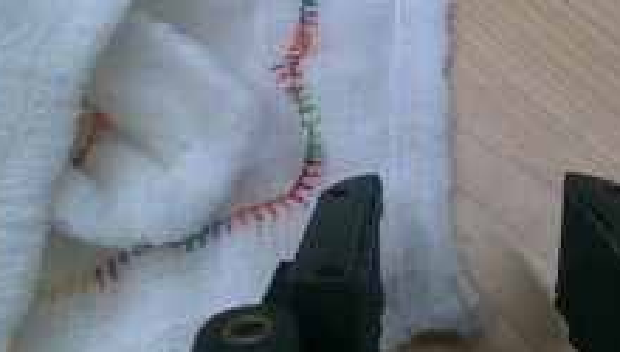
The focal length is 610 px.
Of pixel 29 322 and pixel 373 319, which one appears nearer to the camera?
pixel 373 319

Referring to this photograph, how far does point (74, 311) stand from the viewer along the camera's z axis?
0.10 meters

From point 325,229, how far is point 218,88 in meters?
0.03

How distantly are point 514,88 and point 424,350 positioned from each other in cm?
6.0

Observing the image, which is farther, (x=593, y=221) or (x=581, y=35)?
(x=581, y=35)

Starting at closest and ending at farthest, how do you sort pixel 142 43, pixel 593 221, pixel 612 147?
pixel 593 221 → pixel 142 43 → pixel 612 147

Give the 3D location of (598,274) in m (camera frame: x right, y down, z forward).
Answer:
(0.037, 0.013, 0.074)

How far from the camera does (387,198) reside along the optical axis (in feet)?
0.34

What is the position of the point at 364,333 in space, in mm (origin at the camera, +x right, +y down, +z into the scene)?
(6, 18, 71)

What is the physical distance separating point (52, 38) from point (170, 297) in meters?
0.04

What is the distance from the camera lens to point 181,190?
11.5 cm

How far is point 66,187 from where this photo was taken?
3.78 inches

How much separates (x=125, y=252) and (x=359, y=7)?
0.07 m

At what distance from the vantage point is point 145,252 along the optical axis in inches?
4.10

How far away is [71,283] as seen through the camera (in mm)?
102

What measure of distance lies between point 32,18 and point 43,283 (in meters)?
0.04

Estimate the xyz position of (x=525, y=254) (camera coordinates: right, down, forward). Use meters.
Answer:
(0.042, 0.015, 0.113)

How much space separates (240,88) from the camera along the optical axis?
0.336 ft

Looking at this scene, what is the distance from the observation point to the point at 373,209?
8.5 cm

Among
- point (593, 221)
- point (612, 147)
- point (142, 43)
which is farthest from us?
point (612, 147)

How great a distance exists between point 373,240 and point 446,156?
4.6 cm

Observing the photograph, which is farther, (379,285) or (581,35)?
(581,35)

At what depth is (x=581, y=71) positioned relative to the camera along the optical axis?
12.9 cm
